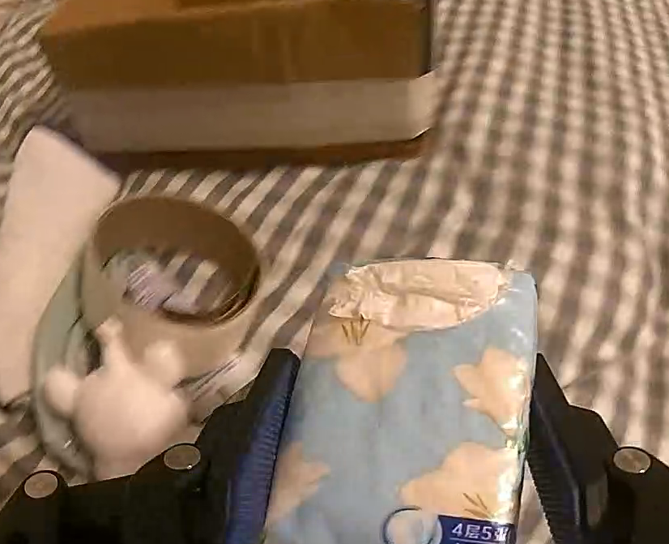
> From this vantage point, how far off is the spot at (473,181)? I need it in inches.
10.0 in
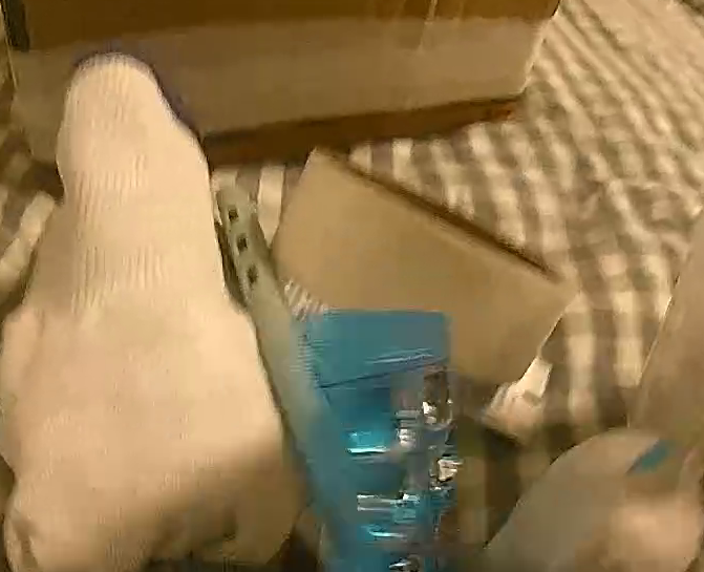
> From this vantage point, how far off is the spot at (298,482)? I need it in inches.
5.1 in
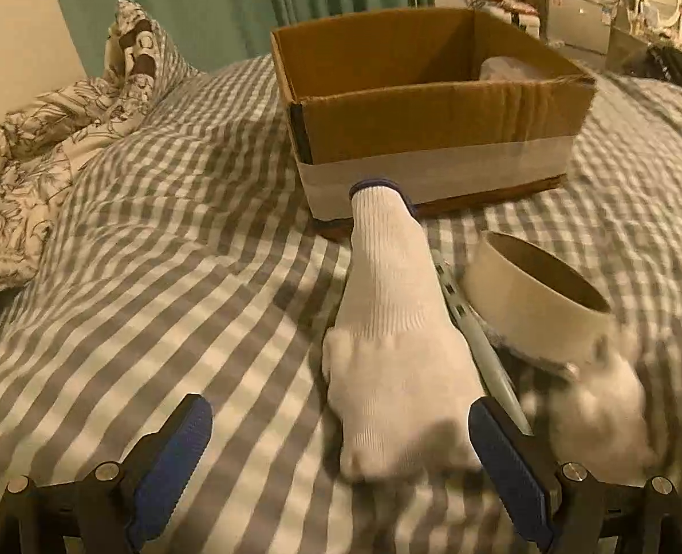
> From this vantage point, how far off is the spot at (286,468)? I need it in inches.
4.7 in
